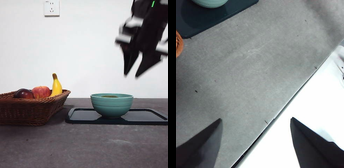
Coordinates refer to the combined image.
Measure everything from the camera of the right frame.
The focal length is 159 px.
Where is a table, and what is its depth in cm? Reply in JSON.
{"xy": [247, 63], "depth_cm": 37.8}
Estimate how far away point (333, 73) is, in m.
0.463
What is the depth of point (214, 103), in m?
0.321
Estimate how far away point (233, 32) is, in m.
0.394
